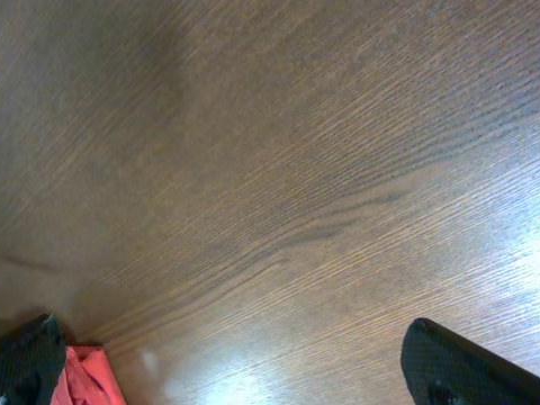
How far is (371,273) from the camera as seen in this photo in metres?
0.282

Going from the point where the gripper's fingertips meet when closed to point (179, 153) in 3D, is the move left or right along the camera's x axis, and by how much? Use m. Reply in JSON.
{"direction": "left", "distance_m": 0.064}

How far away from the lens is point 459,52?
230 millimetres

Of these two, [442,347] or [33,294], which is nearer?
[442,347]

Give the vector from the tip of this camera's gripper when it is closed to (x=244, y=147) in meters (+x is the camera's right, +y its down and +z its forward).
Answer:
(-0.010, -0.076, 0.183)

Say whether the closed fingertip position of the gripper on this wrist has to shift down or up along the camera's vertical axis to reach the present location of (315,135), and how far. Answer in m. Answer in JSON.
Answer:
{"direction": "up", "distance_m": 0.082}

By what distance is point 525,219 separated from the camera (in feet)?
0.814

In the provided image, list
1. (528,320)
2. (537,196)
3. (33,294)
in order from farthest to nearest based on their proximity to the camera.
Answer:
1. (33,294)
2. (528,320)
3. (537,196)

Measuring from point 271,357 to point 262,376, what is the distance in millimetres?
24

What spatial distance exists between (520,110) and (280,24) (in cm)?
15.7

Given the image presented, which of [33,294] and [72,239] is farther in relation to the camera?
[33,294]

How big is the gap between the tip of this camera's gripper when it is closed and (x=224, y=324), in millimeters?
247

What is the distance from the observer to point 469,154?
0.245m

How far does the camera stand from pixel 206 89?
0.888 feet

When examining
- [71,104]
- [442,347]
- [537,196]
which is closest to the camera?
[442,347]

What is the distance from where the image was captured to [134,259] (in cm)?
33.1

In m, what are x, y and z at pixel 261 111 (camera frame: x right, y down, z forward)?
(-0.007, -0.066, 0.266)

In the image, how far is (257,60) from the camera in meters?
0.257

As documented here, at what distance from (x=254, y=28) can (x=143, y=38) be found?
8.9 cm

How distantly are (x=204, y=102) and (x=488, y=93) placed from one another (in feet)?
0.612

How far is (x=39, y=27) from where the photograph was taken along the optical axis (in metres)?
0.288

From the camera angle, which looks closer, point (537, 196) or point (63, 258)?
point (537, 196)

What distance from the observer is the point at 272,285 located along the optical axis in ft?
0.998

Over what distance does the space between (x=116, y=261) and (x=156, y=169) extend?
0.106 m

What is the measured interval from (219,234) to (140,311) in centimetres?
12.5

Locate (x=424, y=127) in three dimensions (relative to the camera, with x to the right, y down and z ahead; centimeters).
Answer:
(9.9, -4.8, 24.6)

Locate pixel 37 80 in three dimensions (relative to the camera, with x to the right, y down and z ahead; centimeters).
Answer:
(-20.6, -10.8, 30.2)
